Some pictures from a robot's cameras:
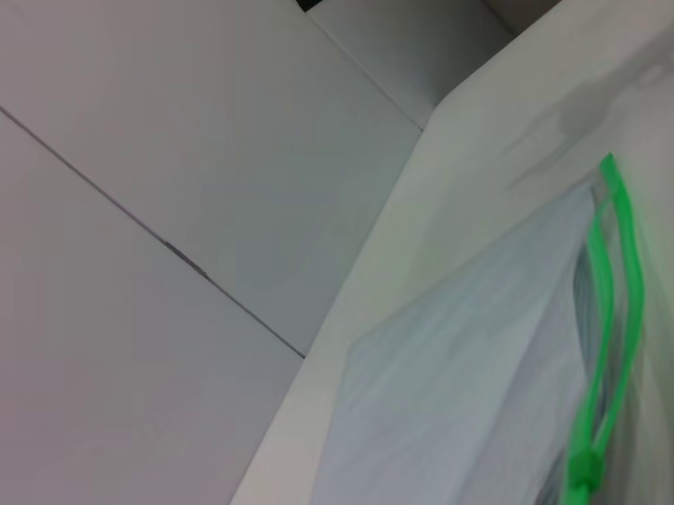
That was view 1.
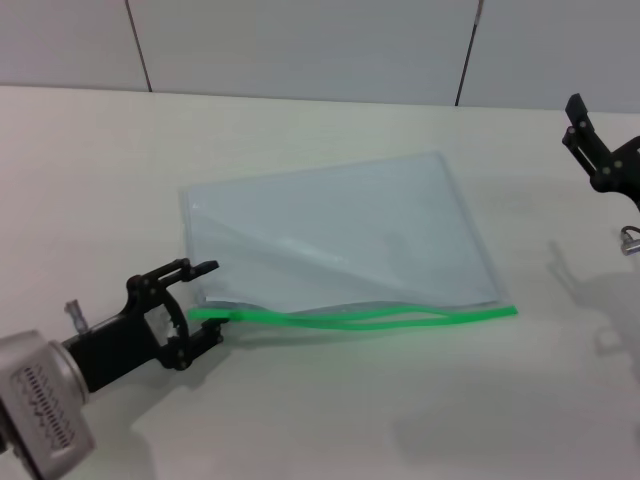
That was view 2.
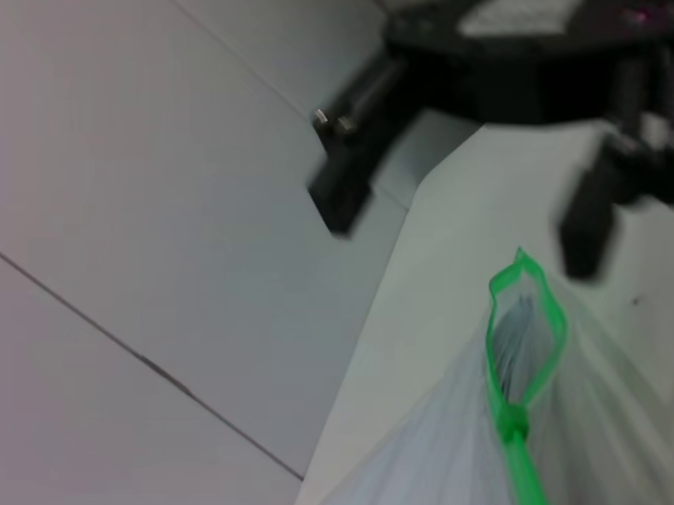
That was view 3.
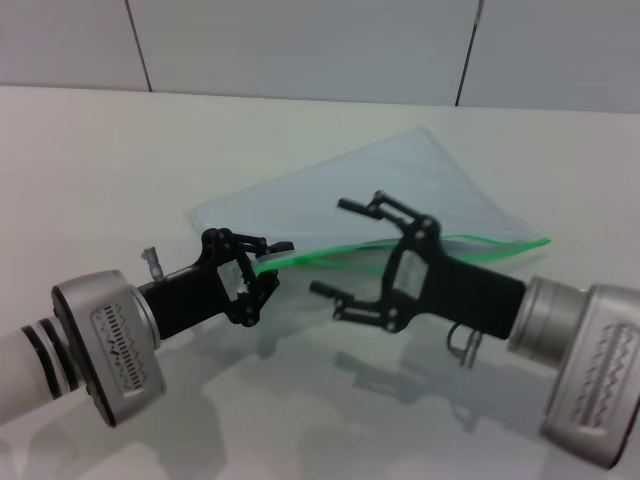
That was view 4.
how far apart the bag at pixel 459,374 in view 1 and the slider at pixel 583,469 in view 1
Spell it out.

Thirteen centimetres

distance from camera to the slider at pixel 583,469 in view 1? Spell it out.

Twenty-four centimetres

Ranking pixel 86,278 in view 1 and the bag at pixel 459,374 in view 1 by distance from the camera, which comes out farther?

Pixel 86,278 in view 1

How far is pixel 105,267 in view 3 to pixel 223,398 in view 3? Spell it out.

Thirteen centimetres

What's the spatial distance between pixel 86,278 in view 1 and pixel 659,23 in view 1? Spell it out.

Forty-seven centimetres

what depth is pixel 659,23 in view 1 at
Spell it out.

Forty-nine centimetres

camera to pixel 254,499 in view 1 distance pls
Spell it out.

Forty-seven centimetres

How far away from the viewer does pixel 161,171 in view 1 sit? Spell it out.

Fifty-eight centimetres

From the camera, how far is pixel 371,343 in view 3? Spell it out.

Sixty centimetres

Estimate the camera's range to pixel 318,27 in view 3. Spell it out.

Eighty-nine centimetres

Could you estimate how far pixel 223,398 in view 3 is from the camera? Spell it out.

Fifty-one centimetres

